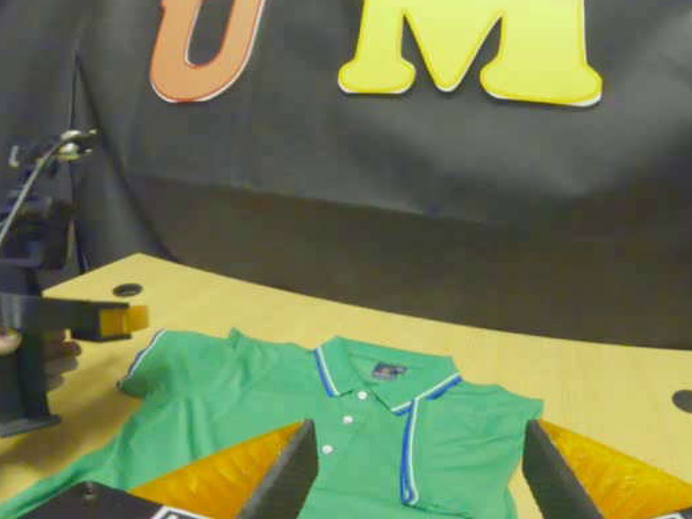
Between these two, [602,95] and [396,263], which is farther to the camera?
[396,263]

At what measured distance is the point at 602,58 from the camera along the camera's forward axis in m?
0.385

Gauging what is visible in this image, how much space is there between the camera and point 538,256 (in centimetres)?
50.0

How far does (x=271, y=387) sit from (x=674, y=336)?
54.0cm

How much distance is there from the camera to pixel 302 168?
595mm

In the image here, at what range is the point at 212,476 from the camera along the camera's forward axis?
108 millimetres

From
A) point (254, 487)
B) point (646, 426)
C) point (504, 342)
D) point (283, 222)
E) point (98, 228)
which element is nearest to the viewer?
point (254, 487)

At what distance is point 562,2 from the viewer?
15.09 inches

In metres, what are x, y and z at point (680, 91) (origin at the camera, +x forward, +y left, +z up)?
(0.347, -0.378, 0.224)

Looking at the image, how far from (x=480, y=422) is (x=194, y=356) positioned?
0.341 meters

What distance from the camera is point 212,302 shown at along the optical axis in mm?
643

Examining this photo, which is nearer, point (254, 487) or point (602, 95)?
point (254, 487)

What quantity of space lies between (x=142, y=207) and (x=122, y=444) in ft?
1.836

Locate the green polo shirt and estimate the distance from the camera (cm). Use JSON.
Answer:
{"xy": [368, 498], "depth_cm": 30.6}

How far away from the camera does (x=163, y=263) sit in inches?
30.76

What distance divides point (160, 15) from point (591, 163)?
806 mm

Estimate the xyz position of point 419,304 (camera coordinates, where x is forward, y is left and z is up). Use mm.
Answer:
(605, -104, -74)

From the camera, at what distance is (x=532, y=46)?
1.373ft
